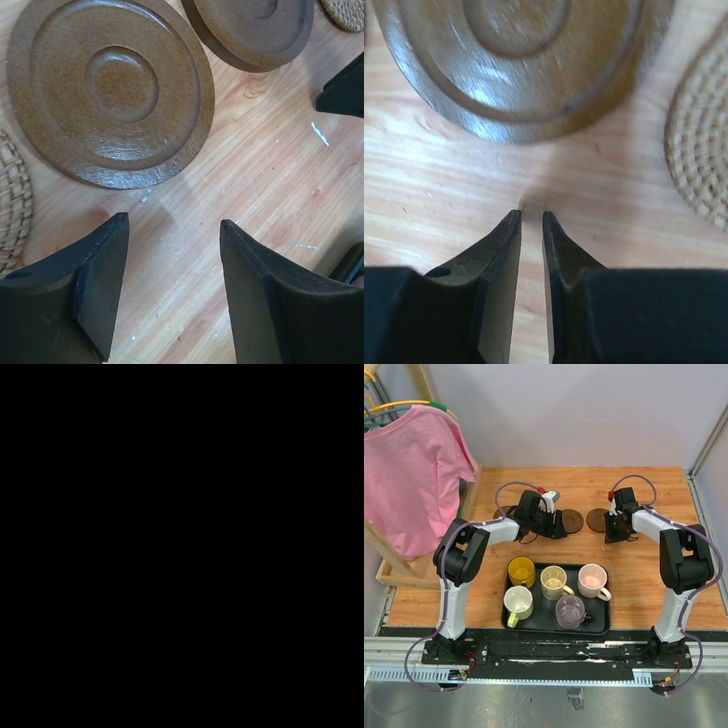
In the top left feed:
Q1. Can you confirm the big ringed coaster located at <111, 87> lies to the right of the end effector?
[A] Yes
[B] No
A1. B

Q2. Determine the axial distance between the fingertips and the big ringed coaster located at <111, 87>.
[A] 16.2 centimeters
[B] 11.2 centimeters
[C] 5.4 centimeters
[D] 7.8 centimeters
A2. C

